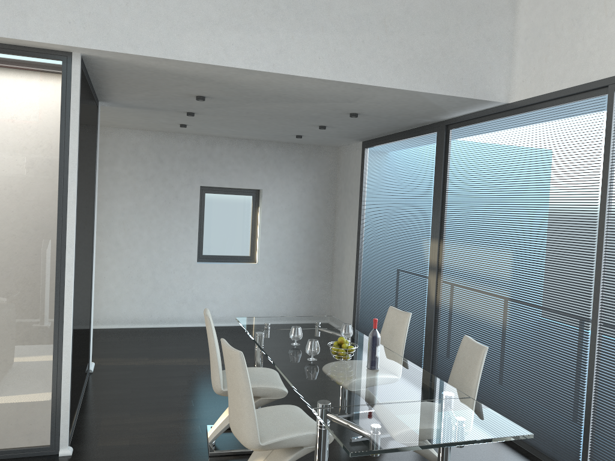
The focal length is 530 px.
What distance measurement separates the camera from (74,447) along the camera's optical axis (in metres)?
3.73

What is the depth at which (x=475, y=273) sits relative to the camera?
4772 millimetres

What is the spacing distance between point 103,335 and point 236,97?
12.5 ft

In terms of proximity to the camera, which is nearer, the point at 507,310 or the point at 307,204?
the point at 507,310

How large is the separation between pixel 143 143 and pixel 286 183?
6.83ft

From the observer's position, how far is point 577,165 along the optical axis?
3714 millimetres

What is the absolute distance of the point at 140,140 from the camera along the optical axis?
7218 mm

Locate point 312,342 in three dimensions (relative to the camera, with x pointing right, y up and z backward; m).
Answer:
(0.03, -0.75, -3.55)

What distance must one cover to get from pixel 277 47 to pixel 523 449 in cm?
351

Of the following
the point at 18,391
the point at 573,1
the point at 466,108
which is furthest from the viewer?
the point at 466,108

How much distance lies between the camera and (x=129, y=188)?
7.21m

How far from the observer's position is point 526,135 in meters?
4.21

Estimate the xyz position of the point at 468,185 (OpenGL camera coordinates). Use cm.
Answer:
(148, 41, -488)

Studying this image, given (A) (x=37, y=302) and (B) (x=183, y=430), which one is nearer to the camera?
(A) (x=37, y=302)

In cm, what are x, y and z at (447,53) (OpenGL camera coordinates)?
(110, 139, -419)

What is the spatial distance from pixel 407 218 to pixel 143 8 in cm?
358

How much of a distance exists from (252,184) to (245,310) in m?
1.83

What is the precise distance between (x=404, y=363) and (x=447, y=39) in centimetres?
250

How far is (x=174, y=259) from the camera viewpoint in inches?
293

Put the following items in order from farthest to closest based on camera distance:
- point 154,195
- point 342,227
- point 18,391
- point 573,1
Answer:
point 342,227 > point 154,195 > point 573,1 > point 18,391

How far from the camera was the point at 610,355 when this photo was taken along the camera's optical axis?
3.36 m

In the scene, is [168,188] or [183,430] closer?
[183,430]

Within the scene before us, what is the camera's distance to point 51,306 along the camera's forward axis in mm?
3555
